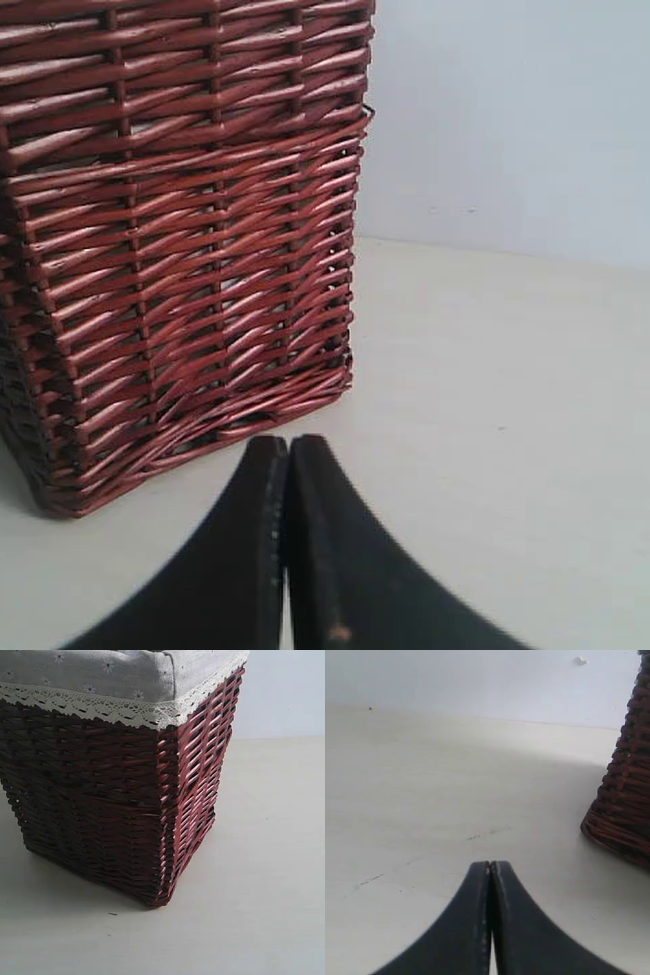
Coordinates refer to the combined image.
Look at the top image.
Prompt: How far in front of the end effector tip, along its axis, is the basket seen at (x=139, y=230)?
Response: 20.6cm.

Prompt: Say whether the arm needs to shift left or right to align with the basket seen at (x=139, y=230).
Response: Left.

